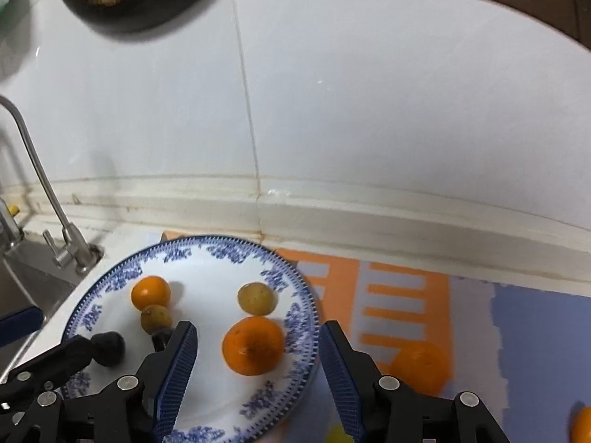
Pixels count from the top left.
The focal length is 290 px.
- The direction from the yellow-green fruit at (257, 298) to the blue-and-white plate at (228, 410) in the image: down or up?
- Down.
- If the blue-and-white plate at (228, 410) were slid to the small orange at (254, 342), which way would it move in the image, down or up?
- Up.
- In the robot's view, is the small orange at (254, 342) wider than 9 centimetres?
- Nope.
